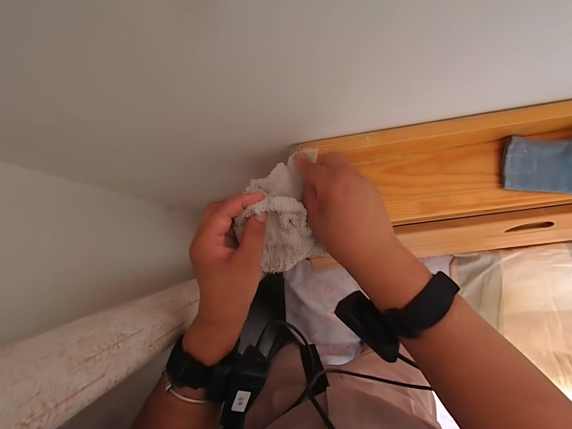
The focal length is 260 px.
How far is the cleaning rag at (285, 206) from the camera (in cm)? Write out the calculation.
Edges: (260, 178), (288, 270)
True span ≈ 10.2 cm
Span in the image = √((288 − 260)² + (270 − 178)²) = 96 px
Depth = focal length × true span / span in the image = 260 × 10.2 / 96 = 27.6 cm
